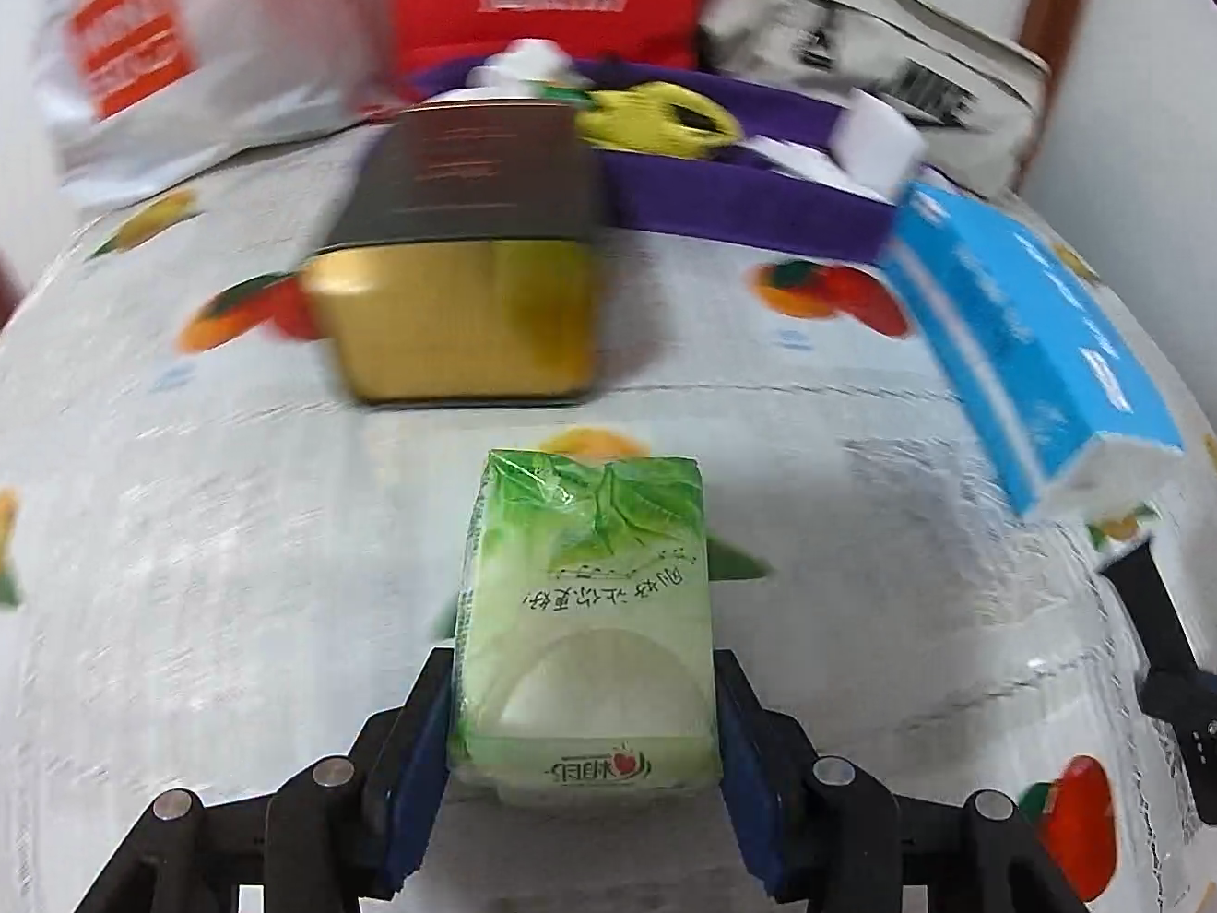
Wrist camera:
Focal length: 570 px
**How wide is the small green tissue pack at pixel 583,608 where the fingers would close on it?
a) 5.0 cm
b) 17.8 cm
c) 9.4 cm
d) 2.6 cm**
a) 5.0 cm

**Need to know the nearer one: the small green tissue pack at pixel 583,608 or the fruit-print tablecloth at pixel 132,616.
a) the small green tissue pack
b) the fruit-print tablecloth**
a) the small green tissue pack

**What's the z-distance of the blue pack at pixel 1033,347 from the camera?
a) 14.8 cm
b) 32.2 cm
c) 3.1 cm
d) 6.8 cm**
a) 14.8 cm

